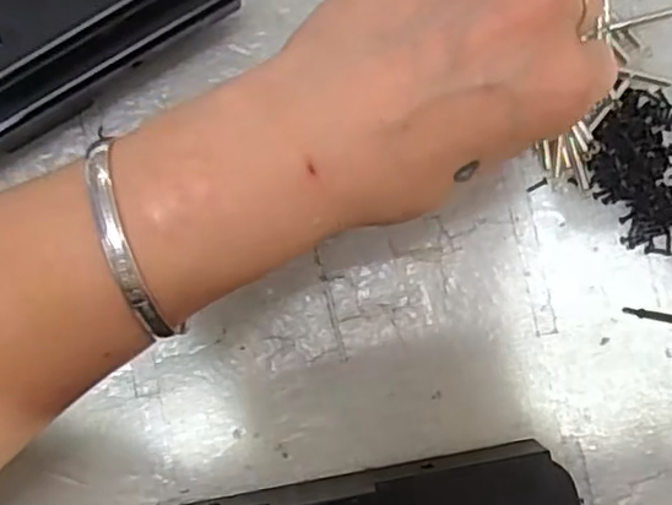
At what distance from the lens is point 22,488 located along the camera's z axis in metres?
0.264

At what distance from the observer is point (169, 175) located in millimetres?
182

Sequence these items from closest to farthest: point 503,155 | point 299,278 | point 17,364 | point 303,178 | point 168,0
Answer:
1. point 17,364
2. point 303,178
3. point 503,155
4. point 168,0
5. point 299,278

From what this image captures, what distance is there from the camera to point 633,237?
29.2 cm

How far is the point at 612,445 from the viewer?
281mm

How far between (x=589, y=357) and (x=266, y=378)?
12.6 cm

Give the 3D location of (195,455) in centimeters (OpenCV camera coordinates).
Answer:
(-5.4, 7.8, 27.0)

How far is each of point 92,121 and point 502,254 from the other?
167 mm

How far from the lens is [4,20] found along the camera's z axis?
25.3 cm

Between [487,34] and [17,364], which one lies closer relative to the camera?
[17,364]

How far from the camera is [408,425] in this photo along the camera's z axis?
27.7 cm

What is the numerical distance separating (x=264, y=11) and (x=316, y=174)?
0.407ft

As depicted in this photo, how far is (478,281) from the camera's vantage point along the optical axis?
0.287 meters

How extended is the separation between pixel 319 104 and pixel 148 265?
62 mm

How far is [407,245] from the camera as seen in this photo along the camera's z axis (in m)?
0.286

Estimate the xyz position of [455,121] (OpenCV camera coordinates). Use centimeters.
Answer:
(3.2, -3.5, 20.6)

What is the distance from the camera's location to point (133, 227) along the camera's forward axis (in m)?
0.178

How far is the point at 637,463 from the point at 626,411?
21 mm

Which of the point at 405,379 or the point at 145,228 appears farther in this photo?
the point at 405,379

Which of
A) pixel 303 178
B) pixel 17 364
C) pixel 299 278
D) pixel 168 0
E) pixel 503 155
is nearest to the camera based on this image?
pixel 17 364

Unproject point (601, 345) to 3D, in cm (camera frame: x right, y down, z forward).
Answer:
(10.4, 3.7, 28.7)

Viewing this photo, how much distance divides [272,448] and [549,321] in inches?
4.68

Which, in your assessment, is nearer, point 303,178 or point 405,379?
point 303,178
